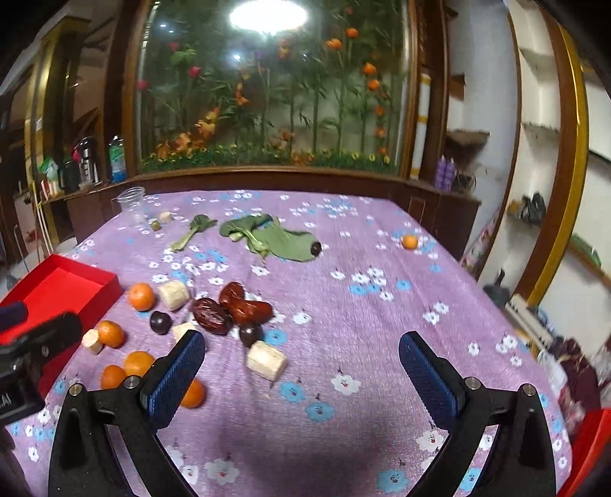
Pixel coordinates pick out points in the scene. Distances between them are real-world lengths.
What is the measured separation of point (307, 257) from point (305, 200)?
30.1 centimetres

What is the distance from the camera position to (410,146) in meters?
1.237

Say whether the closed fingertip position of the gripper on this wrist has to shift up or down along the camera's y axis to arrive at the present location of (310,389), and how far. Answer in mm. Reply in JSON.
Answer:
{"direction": "down", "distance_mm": 78}

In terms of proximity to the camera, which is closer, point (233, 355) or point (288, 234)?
point (233, 355)

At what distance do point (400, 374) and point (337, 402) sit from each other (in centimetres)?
7.6

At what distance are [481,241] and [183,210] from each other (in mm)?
1500

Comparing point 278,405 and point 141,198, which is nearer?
point 278,405

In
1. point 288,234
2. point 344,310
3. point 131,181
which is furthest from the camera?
point 131,181

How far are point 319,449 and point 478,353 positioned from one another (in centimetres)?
23.5

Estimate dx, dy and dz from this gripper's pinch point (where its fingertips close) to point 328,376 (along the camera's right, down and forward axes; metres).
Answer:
(0.024, 0.071, 0.076)

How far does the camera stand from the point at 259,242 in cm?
38.3

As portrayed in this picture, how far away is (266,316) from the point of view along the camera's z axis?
0.252m

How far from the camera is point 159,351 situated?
0.651 ft

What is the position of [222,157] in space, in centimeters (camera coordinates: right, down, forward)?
(-47.5, -63.6, 124.5)

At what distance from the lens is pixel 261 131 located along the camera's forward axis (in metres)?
1.217

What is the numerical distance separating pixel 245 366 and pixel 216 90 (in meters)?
1.446

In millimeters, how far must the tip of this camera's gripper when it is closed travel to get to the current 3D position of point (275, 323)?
138

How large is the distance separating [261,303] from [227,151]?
4.222 feet

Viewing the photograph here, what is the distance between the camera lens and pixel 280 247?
1.307 ft

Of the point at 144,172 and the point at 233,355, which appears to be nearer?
the point at 233,355

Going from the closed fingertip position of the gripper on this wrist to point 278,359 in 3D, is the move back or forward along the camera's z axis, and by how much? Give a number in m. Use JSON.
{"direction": "forward", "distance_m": 0.061}

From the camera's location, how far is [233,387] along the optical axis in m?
0.183

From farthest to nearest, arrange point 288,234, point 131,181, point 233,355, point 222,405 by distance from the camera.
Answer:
point 131,181 → point 288,234 → point 233,355 → point 222,405

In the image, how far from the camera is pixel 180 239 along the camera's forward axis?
0.394m

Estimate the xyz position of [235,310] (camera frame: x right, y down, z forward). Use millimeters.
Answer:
(-71, 49, 238)

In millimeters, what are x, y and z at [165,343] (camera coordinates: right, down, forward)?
(-145, 85, 209)

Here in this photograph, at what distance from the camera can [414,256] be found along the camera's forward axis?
1.400 ft
